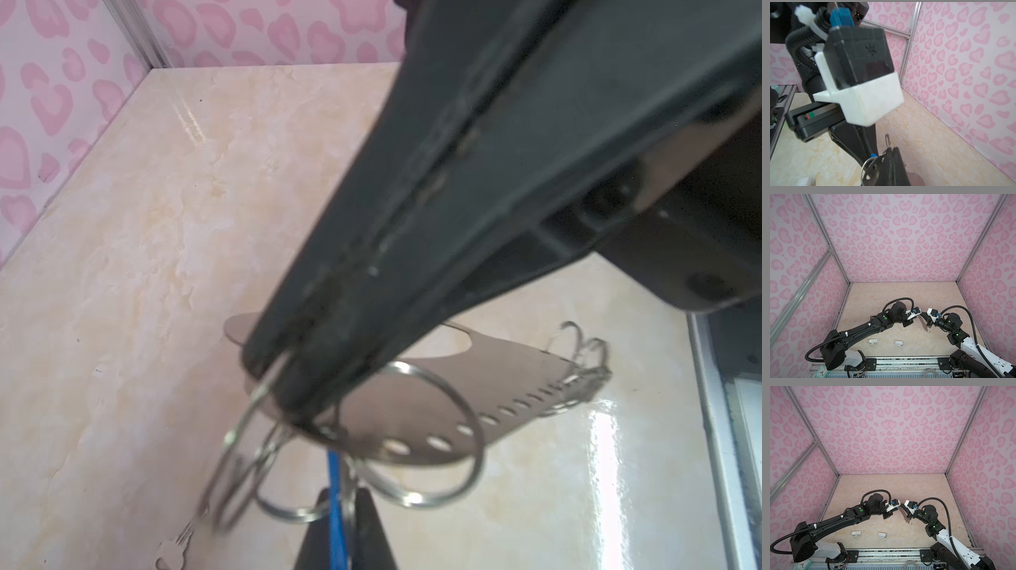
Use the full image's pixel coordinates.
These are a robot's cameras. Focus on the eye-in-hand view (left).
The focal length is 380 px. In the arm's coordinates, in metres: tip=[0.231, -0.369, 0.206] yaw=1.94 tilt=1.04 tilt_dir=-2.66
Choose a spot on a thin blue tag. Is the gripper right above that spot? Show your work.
Thin blue tag: pixel (339, 539)
Going straight down, the gripper lands at: (394, 536)
Gap right in the image ≈ 0.004 m
Gap up in the image ≈ -0.006 m
Image right, in the arm's axes = (cos(yaw), sin(yaw)) = (cos(1.94), sin(1.94)) = (-0.361, 0.933)
Image up, in the arm's axes = (-sin(yaw), cos(yaw)) = (-0.933, -0.361)
Move = gap right · image right + gap up · image up = 0.004 · (-0.361, 0.933) + (-0.006) · (-0.933, -0.361) = (0.004, 0.006) m
Goal = tip + move = (0.231, -0.369) + (0.004, 0.006) = (0.235, -0.363) m
Distance to move = √(0.004² + 0.006²) = 0.007 m
Lined up (within 0.02 m)? 0.007 < 0.02, so yes
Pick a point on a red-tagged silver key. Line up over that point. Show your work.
Red-tagged silver key: pixel (168, 558)
Going straight down, the gripper lands at: (394, 536)
Gap right in the image ≈ -0.165 m
Gap up in the image ≈ -0.011 m
Image right, in the arm's axes = (cos(yaw), sin(yaw)) = (cos(1.94), sin(1.94)) = (-0.361, 0.933)
Image up, in the arm's axes = (-sin(yaw), cos(yaw)) = (-0.933, -0.361)
Move = gap right · image right + gap up · image up = -0.165 · (-0.361, 0.933) + (-0.011) · (-0.933, -0.361) = (0.070, -0.150) m
Goal = tip + move = (0.231, -0.369) + (0.070, -0.150) = (0.301, -0.519) m
Distance to move = √(0.070² + (-0.150)²) = 0.166 m
Lined up to begin with (within 0.02 m)? 0.166 ≥ 0.02, so no
